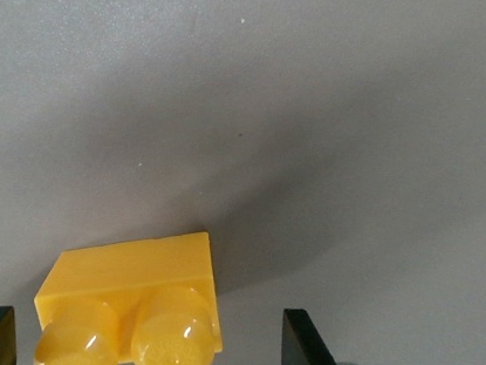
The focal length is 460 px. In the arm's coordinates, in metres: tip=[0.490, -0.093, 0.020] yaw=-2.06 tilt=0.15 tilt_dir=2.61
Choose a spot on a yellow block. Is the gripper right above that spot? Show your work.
Yellow block: at (130, 301)
Spot straight below the gripper: (150, 319)
Error right in the picture ≈ -0.006 m
Error up in the picture ≈ 0.013 m
Picture right, in the arm's axes = (cos(yaw), sin(yaw)) = (cos(-2.06), sin(-2.06)) = (-0.470, -0.883)
Picture up, in the arm's axes = (-sin(yaw), cos(yaw)) = (0.883, -0.470)
Move = error right · picture right + error up · picture up = -0.006 · (-0.470, -0.883) + 0.013 · (0.883, -0.470) = (0.014, -0.001) m
Target = tip + move = (0.490, -0.093) + (0.014, -0.001) = (0.504, -0.094) m
Distance to move = √(0.014² + (-0.001)²) = 0.014 m
Lined up (within 0.02 m)? 0.014 < 0.02, so yes
